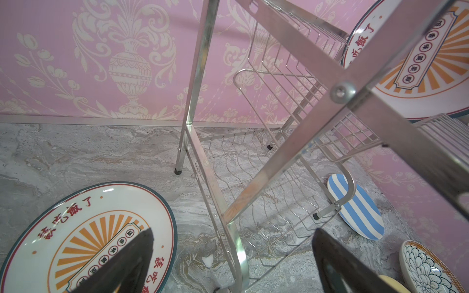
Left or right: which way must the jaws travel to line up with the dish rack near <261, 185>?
Right
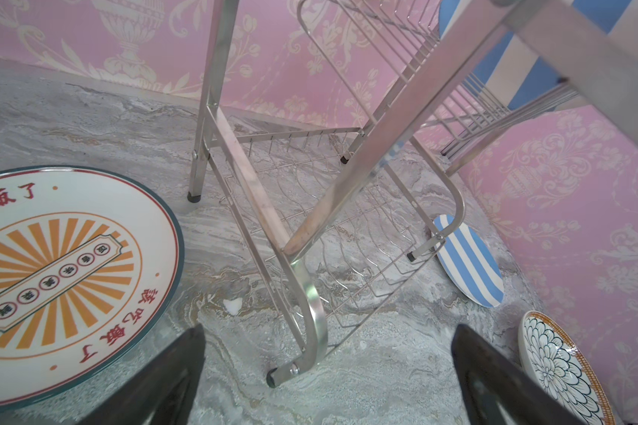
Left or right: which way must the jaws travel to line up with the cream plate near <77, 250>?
Left
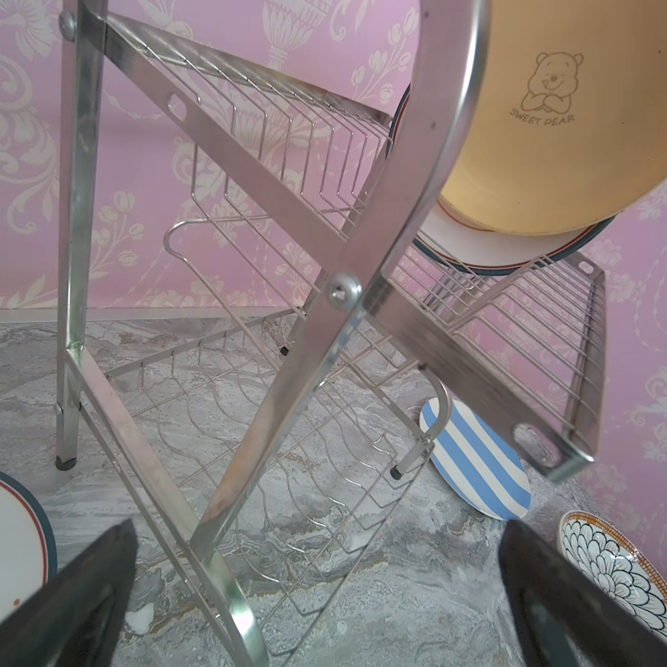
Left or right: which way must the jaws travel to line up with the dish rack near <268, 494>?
Left
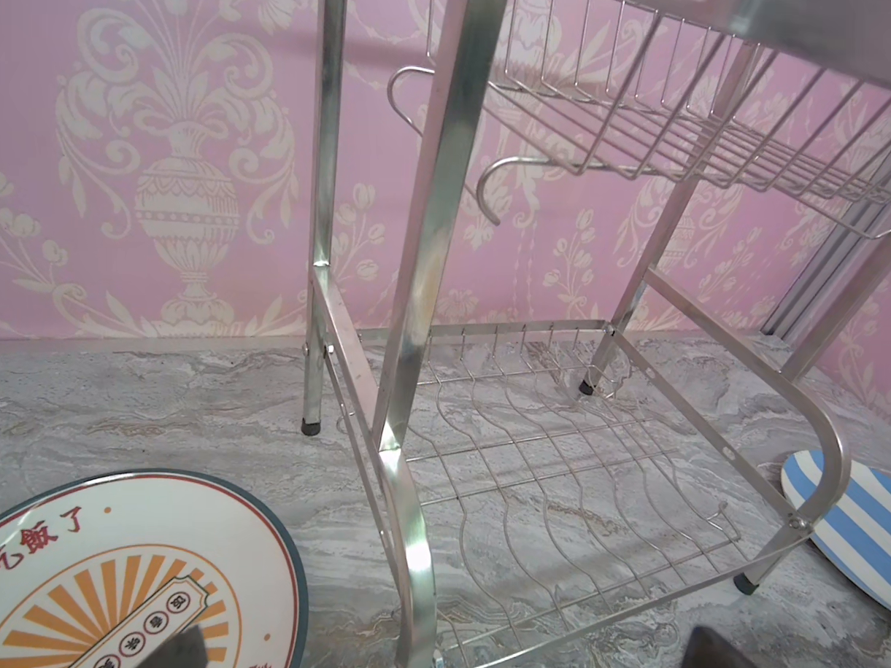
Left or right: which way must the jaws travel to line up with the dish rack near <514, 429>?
Right
